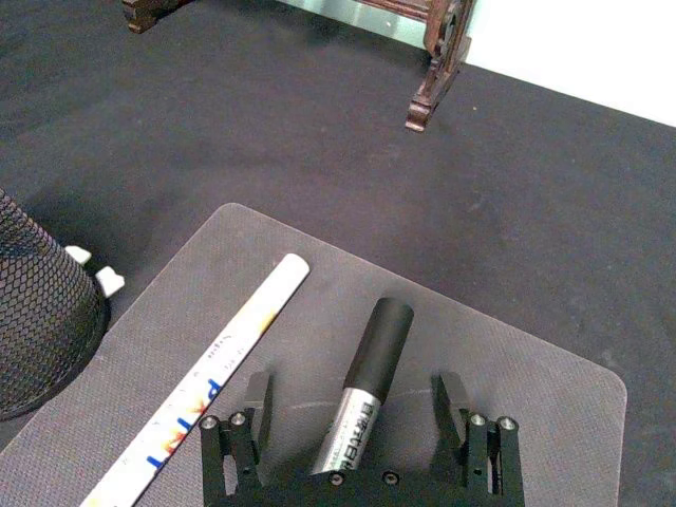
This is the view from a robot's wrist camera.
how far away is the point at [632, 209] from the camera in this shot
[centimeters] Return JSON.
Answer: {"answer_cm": 25.0}
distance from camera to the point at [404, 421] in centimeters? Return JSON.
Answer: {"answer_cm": 18.0}
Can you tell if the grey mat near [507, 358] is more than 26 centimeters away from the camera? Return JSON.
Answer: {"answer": false}
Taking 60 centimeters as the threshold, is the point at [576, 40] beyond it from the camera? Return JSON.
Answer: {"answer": false}
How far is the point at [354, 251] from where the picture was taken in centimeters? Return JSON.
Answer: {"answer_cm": 22.9}
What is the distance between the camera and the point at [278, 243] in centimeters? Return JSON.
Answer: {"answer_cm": 23.0}
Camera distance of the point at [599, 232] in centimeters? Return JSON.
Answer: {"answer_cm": 24.1}
